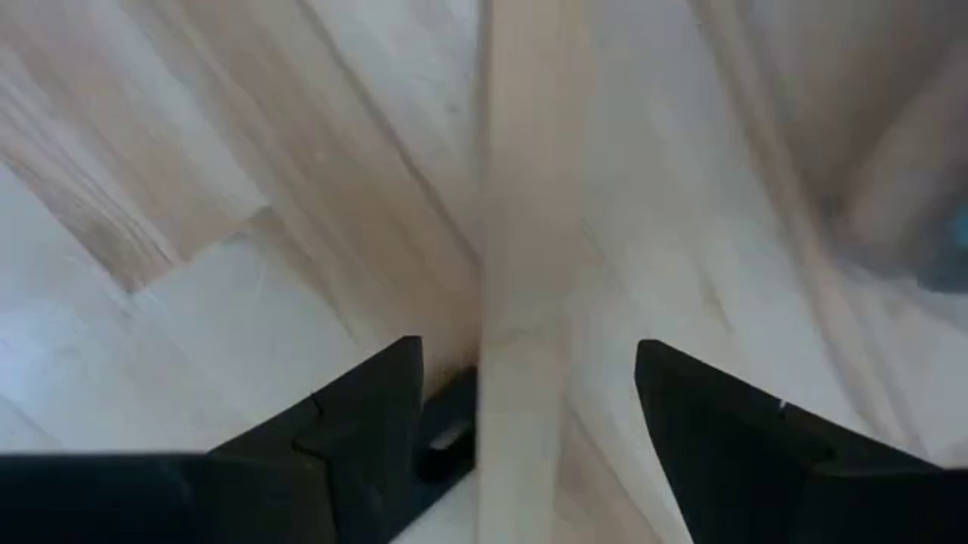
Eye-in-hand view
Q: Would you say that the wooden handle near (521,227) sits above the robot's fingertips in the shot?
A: yes
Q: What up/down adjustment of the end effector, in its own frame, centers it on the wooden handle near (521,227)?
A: up by 2.3 cm
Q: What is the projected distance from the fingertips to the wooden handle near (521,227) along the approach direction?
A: about 2.4 cm
